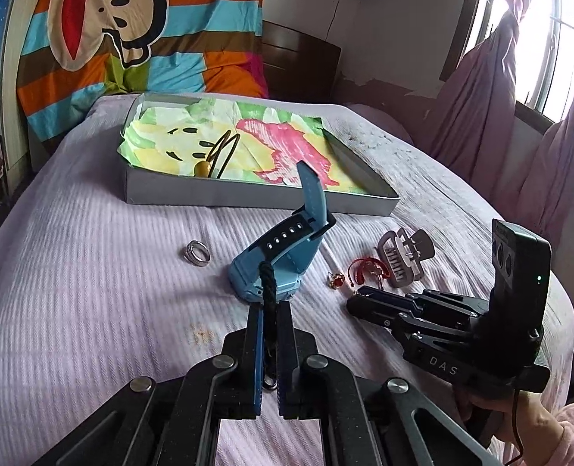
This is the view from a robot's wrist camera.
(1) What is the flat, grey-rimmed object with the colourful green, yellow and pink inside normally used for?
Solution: It is a tray, normally used for carrying or holding things.
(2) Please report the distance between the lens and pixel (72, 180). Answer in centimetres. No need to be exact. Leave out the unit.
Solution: 18
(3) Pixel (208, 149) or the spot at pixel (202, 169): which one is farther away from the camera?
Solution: pixel (208, 149)
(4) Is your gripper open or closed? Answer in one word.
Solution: Closed
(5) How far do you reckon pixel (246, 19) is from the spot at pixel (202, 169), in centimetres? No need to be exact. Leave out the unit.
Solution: 146
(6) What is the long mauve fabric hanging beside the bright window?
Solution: A curtain
